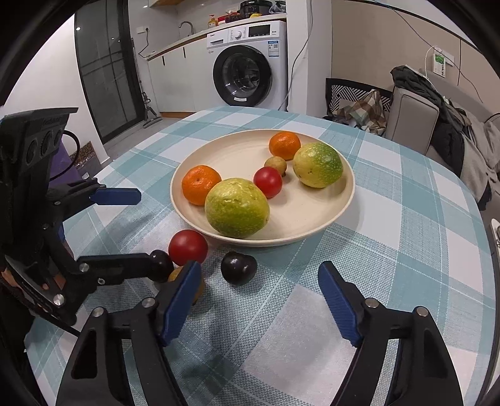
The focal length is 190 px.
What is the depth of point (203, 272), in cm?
14.8
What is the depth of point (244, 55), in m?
0.879
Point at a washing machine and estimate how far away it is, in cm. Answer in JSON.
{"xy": [247, 56], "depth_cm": 89.0}
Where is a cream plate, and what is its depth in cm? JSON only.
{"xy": [302, 210], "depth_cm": 18.2}
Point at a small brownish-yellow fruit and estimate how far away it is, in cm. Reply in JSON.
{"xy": [277, 162], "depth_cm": 19.8}
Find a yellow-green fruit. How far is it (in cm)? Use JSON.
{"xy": [316, 162], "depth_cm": 16.9}
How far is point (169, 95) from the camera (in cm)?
163.2
